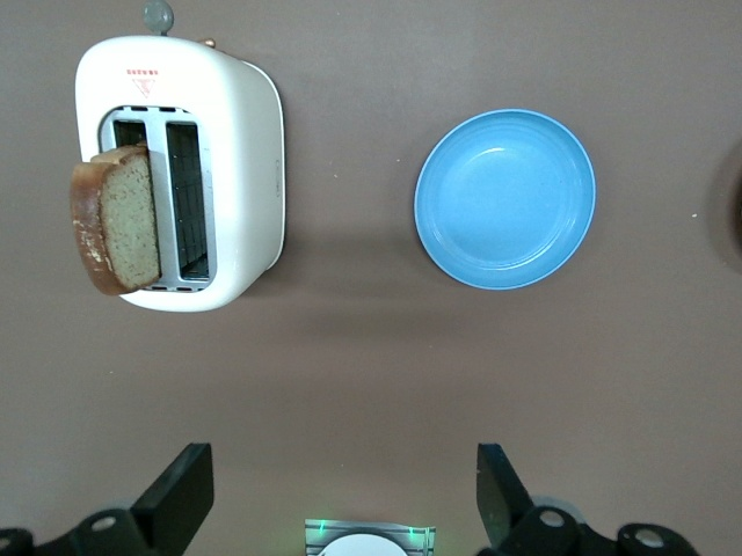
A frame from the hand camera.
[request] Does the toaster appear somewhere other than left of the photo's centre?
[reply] No
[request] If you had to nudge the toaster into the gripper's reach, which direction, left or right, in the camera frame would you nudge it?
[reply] Right
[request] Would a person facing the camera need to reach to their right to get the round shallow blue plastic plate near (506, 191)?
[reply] No
